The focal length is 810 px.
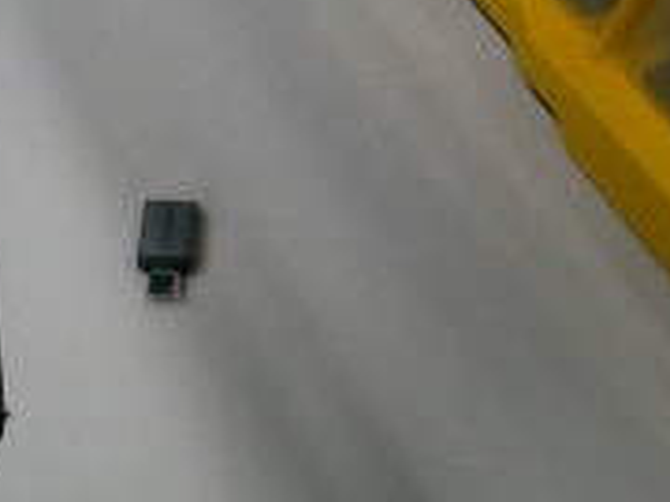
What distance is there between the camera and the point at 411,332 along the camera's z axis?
0.688ft

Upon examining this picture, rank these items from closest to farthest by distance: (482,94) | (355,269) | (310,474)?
1. (310,474)
2. (355,269)
3. (482,94)

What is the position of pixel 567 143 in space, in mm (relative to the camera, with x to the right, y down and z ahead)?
(66, -31, 231)

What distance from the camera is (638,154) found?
209mm

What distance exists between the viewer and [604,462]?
20.0cm

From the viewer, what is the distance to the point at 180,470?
0.19 metres

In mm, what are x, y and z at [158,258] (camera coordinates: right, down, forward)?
(-45, 2, 207)

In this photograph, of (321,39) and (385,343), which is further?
(321,39)

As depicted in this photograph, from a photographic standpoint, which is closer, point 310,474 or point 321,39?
point 310,474

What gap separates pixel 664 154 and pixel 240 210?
0.11 metres

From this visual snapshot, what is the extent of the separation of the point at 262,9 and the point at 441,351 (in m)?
0.12

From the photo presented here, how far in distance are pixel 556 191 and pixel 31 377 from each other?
148 millimetres

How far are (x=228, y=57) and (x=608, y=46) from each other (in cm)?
10.7

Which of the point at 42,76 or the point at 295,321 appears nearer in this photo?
the point at 295,321

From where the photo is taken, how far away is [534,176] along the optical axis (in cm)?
22.9

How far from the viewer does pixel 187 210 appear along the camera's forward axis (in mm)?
212

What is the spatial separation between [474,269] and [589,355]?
0.04 metres

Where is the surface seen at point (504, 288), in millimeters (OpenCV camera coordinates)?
(45, 10, 216)

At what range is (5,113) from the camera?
228 mm

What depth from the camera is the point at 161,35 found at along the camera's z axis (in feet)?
0.79

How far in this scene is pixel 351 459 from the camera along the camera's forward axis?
0.646ft

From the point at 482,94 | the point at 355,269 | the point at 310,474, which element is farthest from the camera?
the point at 482,94

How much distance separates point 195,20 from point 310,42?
0.04 meters
